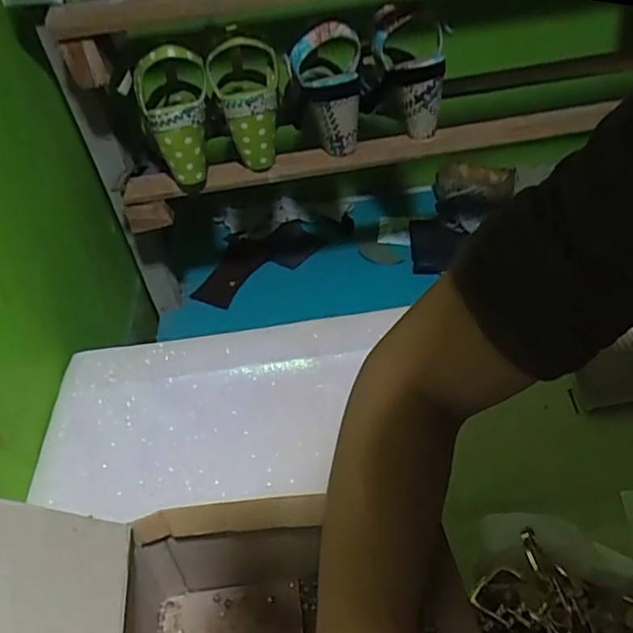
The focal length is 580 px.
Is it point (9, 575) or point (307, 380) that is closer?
point (9, 575)

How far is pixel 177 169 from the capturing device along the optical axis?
0.642 metres

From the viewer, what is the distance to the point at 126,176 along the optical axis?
0.693 m

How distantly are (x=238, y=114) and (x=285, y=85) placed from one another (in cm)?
10.3

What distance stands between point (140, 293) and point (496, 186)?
1.956ft

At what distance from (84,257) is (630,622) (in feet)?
2.418

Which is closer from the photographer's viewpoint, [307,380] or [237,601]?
[237,601]

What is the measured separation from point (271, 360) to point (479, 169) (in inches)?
22.86

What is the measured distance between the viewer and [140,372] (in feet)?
1.966

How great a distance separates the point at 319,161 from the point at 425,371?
17.24 inches

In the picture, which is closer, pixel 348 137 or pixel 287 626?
pixel 287 626

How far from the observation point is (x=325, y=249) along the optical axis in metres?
0.932

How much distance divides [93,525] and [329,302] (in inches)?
22.62

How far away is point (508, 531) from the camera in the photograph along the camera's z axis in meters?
0.375

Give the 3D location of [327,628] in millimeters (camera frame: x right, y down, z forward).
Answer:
(5, 151, 281)

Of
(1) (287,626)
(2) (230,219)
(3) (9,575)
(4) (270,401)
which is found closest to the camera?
(3) (9,575)

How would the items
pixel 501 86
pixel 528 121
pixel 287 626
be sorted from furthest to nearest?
pixel 501 86
pixel 528 121
pixel 287 626

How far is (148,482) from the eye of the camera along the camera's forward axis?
0.524 meters

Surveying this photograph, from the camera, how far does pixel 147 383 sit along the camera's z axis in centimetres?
58.9

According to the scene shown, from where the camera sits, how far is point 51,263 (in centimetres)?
75.0

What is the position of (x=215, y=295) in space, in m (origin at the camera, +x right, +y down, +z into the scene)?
(-0.162, -0.034, 0.933)

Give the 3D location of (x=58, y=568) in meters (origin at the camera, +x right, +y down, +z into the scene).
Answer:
(-0.148, 0.144, 0.333)

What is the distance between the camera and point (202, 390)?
0.580 m
